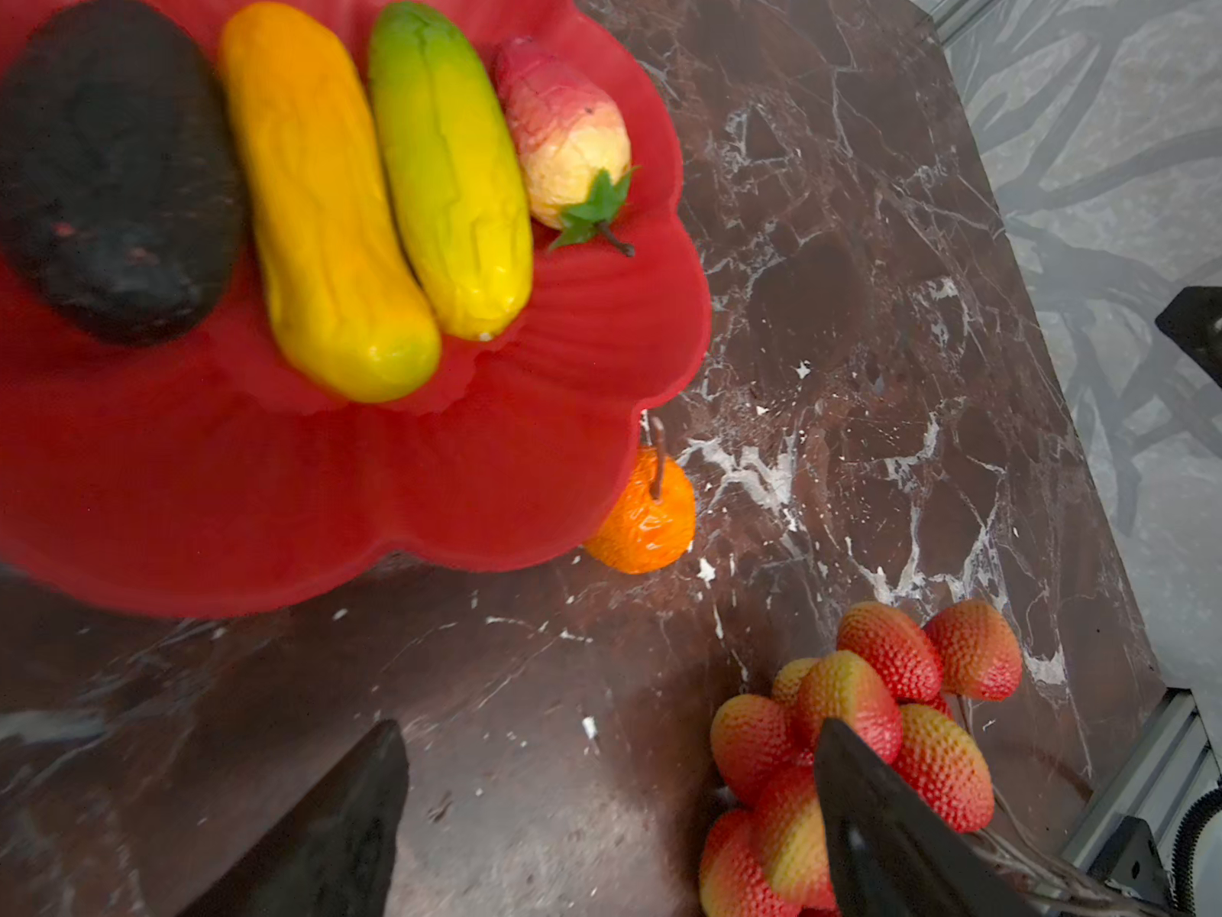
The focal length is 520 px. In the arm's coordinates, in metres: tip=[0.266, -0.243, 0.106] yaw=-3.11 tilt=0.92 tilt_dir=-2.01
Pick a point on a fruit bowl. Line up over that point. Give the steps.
Fruit bowl: at (276, 541)
Where the gripper would land: (457, 703)
Error right in the image ≈ -0.059 m
Error up in the image ≈ 0.040 m
Image right, in the arm's axes = (cos(yaw), sin(yaw)) = (cos(-3.11), sin(-3.11)) = (-1.000, -0.032)
Image up, in the arm's axes = (-sin(yaw), cos(yaw)) = (0.032, -1.000)
Move = error right · image right + error up · image up = -0.059 · (-1.000, -0.032) + 0.040 · (0.032, -1.000) = (0.060, -0.038) m
New position = tip + move = (0.266, -0.243) + (0.060, -0.038) = (0.326, -0.281) m
Distance to move = √(0.060² + (-0.038)²) = 0.071 m
Lined up before moving (within 0.02 m)? 0.071 ≥ 0.02, so no
